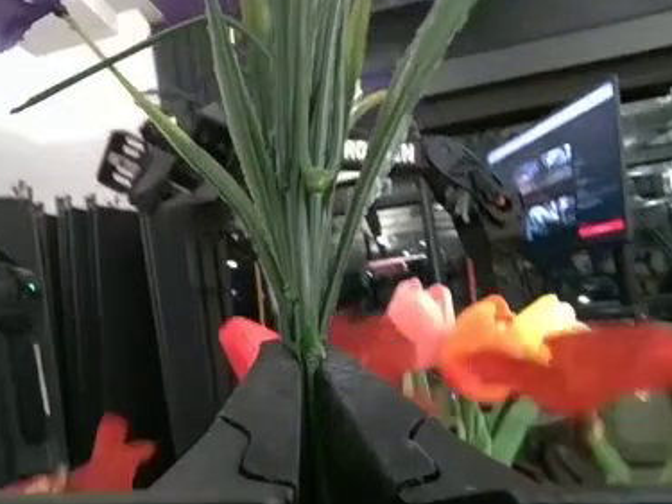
Does the surface at column 534, row 108 lie beyond 600 cm of the camera? Yes or no?
Answer:
no
How much greater is the camera distance to the surface at column 662, row 31 than to the surface at column 203, row 425?
Answer:
Roughly 73 cm.
In this picture, how far from the camera is the surface at column 112, row 284?
Answer:
That's 265 cm.
Tell me the distance from the viewpoint to the surface at column 511, row 271.
Answer:
Approximately 65 cm.
